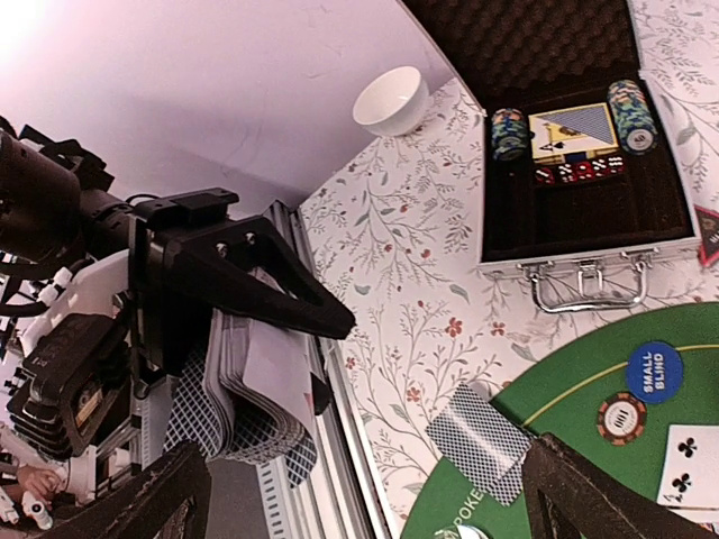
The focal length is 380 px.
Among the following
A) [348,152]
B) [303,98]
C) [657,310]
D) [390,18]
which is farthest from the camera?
[348,152]

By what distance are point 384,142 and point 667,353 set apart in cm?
47.7

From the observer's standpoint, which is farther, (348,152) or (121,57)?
(348,152)

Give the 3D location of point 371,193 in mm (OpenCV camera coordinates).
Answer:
(14, -104, 533)

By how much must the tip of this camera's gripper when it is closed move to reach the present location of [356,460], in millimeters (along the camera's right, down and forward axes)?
(-6, 147, 268)

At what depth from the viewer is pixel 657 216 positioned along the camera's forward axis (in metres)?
0.262

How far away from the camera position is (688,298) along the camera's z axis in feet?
0.760

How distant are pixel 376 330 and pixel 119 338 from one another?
1.058ft

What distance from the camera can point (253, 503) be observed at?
41.2cm

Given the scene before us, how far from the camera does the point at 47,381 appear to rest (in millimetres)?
85

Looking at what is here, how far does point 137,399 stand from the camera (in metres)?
0.732

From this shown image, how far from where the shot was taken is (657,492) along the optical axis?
186 mm

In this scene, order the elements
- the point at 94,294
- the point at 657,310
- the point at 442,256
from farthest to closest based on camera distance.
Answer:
the point at 442,256 → the point at 657,310 → the point at 94,294

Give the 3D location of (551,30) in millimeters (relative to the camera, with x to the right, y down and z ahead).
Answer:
(188, -234, 297)

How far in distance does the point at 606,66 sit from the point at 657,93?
0.239ft

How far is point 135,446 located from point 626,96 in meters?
1.001

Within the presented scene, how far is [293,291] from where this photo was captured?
17.4 centimetres

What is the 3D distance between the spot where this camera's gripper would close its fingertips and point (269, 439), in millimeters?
45

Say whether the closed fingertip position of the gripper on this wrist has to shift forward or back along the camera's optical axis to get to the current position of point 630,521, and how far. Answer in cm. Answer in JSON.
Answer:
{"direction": "back", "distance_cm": 4.6}

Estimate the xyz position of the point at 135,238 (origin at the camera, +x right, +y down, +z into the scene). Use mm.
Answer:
(-97, -12, 145)

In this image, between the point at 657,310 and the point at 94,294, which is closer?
the point at 94,294

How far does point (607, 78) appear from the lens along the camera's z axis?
1.041ft

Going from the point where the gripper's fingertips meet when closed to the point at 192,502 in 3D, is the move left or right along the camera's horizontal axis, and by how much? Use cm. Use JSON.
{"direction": "left", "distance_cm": 4.7}

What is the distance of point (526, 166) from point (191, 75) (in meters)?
0.486

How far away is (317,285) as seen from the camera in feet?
0.559

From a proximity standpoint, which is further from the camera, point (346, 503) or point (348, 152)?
point (348, 152)

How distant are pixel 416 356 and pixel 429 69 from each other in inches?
18.43
